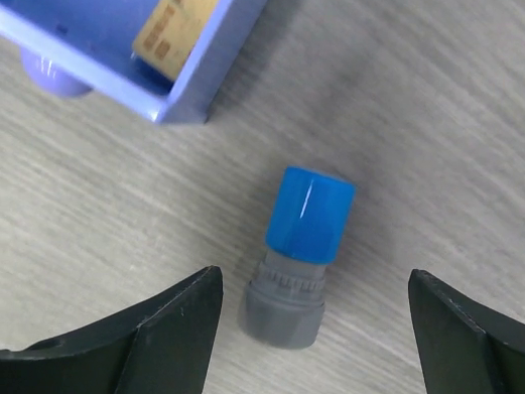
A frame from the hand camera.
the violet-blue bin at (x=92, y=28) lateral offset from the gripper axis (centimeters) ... 7.7 to the left
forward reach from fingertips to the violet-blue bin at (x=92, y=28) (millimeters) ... 59
